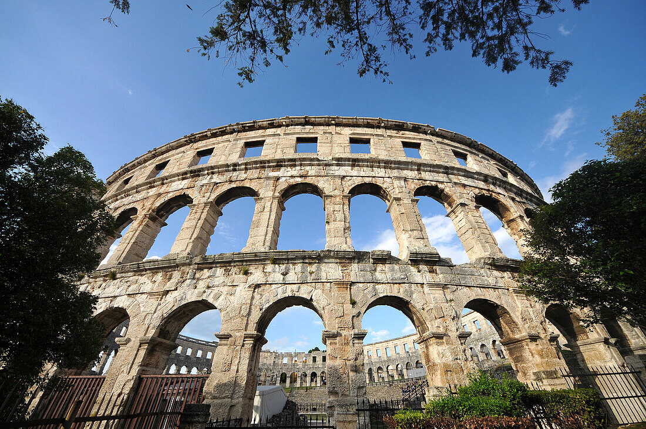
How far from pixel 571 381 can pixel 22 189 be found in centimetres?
1403

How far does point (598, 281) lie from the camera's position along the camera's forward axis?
6.79 m

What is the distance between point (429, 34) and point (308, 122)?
30.8ft

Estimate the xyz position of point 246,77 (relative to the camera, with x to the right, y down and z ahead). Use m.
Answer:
(-1.60, -2.86, 5.27)

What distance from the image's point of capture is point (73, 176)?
228 inches

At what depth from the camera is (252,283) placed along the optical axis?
7.90 meters

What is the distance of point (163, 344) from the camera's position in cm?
760

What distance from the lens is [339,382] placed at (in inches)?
247

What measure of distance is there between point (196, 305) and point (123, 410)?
9.33 feet

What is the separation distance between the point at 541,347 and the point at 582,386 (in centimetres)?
249

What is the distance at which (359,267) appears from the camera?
8180mm

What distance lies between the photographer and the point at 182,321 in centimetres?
820

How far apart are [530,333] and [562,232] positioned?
3162mm

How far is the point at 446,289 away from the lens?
314 inches

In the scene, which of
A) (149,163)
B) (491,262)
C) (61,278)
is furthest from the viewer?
(149,163)

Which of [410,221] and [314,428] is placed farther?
[410,221]

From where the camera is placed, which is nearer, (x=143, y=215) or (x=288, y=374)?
(x=143, y=215)

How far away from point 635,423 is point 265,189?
13.3 m

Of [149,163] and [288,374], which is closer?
[149,163]

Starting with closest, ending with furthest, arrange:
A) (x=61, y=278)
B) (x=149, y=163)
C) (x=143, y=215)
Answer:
(x=61, y=278) → (x=143, y=215) → (x=149, y=163)

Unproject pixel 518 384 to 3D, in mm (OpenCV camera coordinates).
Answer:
(4223, 3660, 5434)

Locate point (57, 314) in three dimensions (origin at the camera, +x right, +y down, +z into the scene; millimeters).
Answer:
(-5195, 1956, 4938)

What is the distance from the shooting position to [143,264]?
28.5ft
